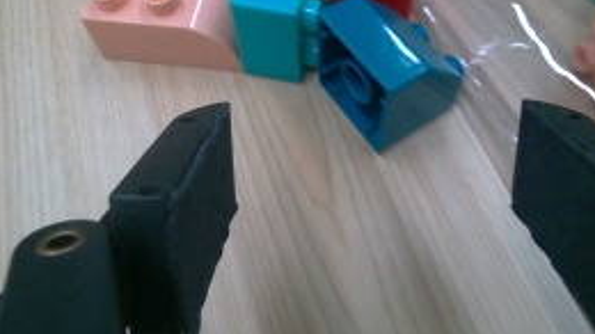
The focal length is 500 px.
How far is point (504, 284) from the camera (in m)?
0.124
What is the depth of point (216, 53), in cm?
15.3
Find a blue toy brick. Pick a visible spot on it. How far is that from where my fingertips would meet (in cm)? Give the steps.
Where the fingertips would meet: at (372, 130), depth: about 11.2 cm
Blue toy brick: at (390, 81), depth: about 12.0 cm
Ahead = object depth - fingertip depth = 12.0 - 11.2 = 0.8 cm
Right of the fingertips: about 0.5 cm
Down from the fingertips: about -1.1 cm
Distance = sqrt(ahead^2 + right^2 + down^2) = sqrt(0.8^2 + 0.5^2 + (-1.1)^2) = 1.4 cm
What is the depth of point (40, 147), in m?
0.145
